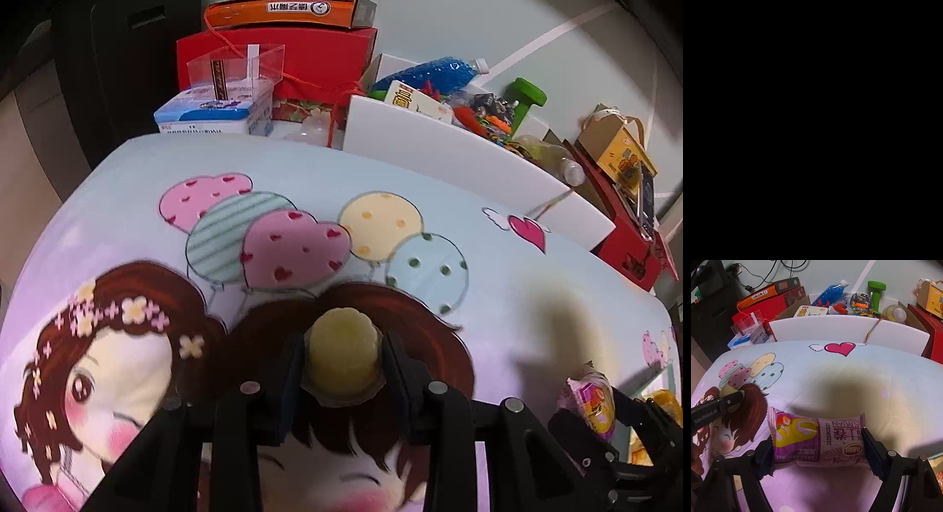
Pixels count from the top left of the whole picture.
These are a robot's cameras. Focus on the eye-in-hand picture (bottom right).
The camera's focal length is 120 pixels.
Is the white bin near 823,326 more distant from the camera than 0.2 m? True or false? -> True
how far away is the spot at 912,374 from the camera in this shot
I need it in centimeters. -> 15.3 cm or so.
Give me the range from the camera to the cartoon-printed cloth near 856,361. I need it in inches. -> That's 7.3 in.
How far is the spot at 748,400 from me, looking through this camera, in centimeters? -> It's 17.8 cm away.
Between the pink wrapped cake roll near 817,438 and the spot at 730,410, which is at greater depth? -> The more distant is the spot at 730,410.
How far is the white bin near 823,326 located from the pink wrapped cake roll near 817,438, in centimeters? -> The distance is about 24.0 cm.
